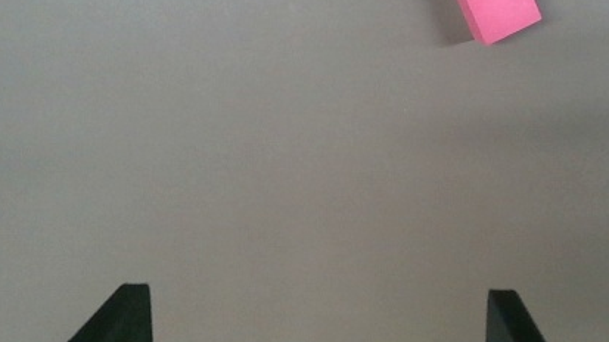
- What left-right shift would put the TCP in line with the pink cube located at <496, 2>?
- Right by 14.4 cm
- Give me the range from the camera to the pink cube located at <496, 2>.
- 54.8 cm
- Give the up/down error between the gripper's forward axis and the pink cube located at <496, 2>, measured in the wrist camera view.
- Up by 12.7 cm
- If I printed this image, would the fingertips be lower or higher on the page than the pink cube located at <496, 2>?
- Lower
